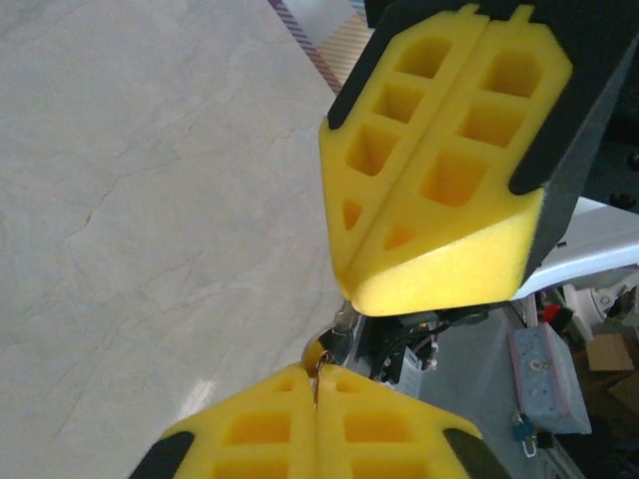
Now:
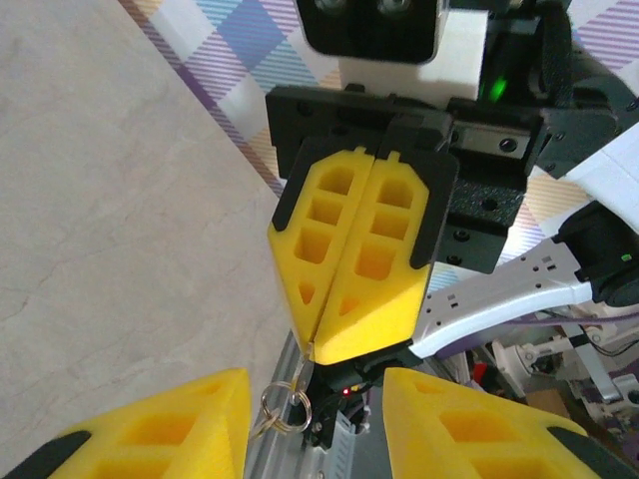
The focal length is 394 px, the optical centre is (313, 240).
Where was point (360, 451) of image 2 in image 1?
[426, 388]
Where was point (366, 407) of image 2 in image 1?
[434, 344]
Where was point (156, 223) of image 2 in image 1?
[221, 136]
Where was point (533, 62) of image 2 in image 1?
moved
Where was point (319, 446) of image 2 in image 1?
[388, 381]
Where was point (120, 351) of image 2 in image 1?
[187, 274]
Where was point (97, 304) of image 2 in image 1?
[162, 223]
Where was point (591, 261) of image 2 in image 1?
moved
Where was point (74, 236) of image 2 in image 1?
[135, 146]
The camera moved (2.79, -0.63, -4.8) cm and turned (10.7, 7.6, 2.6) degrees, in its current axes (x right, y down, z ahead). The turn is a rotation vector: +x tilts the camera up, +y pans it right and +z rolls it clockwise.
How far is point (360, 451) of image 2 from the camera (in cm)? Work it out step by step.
Match in image 1: (426, 388)
Lens distortion: small
With the camera's turn undone = (426, 388) rotated by (-10.7, -7.6, -2.6) degrees = (387, 468)
Parallax in x = 387 - 360 = 27 px
Pixels from centre = 387 - 313 = 74 px
Depth = (focal length · move right - pixels from centre · move ahead) / parallax = (394 · 2.79 - 74 · (-4.8)) / 27 = (1099.26 - (-355.2)) / 27 = 1454.46 / 27 = 53.9 cm
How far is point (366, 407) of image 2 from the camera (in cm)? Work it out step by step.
Match in image 1: (434, 344)
Lens distortion: small
With the camera's turn undone = (434, 344) rotated by (-10.7, -7.6, -2.6) degrees = (391, 418)
Parallax in x = 391 - 366 = 25 px
Pixels from centre = 391 - 313 = 78 px
Depth = (focal length · move right - pixels from centre · move ahead) / parallax = (394 · 2.79 - 78 · (-4.8)) / 25 = (1099.26 - (-374.4)) / 25 = 1473.66 / 25 = 58.9 cm
